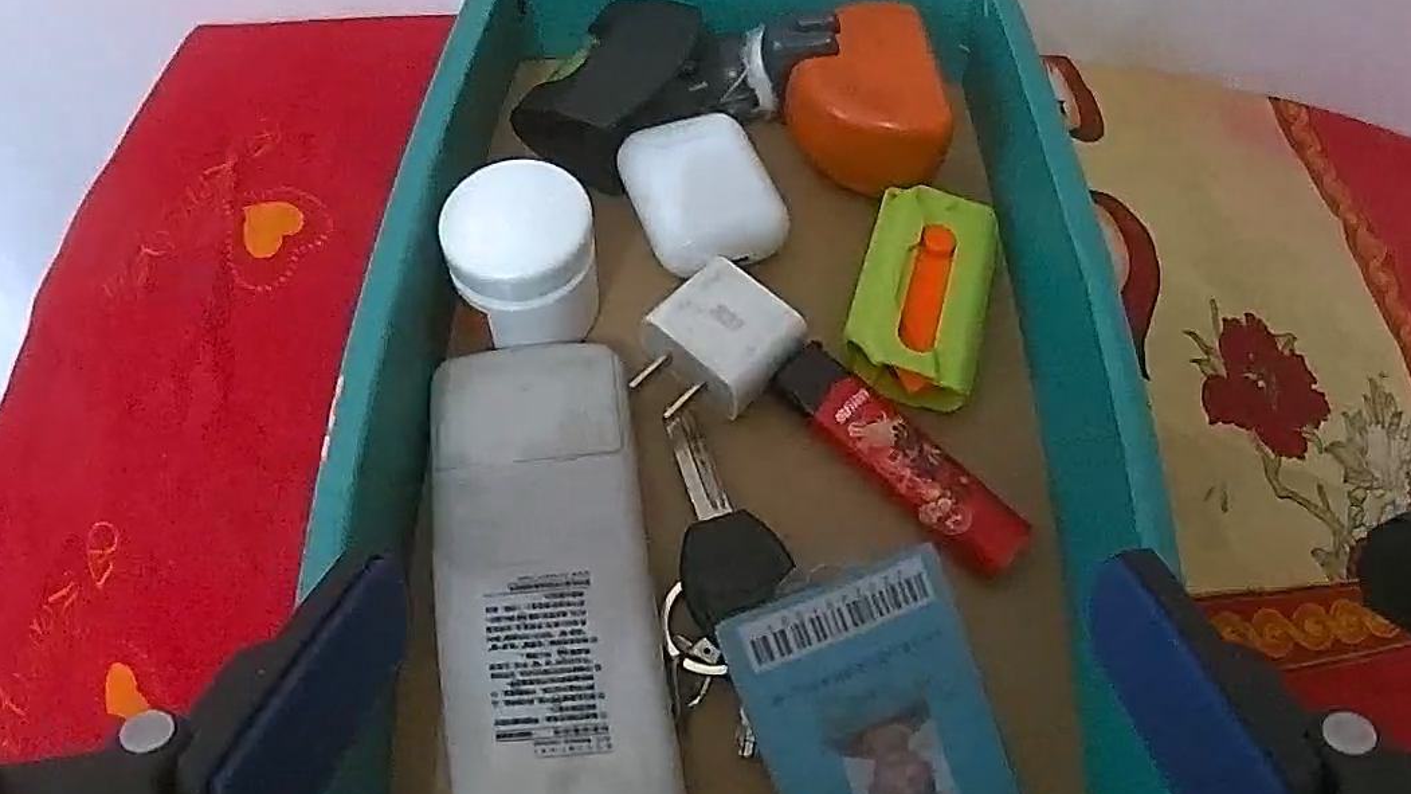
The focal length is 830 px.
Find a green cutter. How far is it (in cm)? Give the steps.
Pixel: (925, 278)
Edges: (857, 284), (987, 307)
Span in pixels = sqrt((987 - 857)**2 + (307 - 284)**2) = 132 px
Physical span ~ 3.9 cm
Distance from the camera = focal length * physical span / span in pixels = 830 * 3.9 / 132 = 24.5 cm
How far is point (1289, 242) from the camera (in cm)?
28.9
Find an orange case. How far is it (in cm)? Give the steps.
Pixel: (867, 93)
Edges: (788, 132), (942, 72)
Span in pixels = sqrt((942 - 788)**2 + (132 - 72)**2) = 165 px
Physical span ~ 5.5 cm
Distance from the camera = focal length * physical span / span in pixels = 830 * 5.5 / 165 = 27.7 cm
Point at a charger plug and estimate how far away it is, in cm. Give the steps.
Pixel: (721, 335)
Edges: (672, 294), (775, 374)
Span in pixels = sqrt((775 - 672)**2 + (374 - 294)**2) = 130 px
Physical span ~ 3.6 cm
Distance from the camera = focal length * physical span / span in pixels = 830 * 3.6 / 130 = 23.0 cm
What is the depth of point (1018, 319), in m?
0.254
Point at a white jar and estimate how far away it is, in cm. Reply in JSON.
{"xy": [517, 246], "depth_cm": 20.7}
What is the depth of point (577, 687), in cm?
17.5
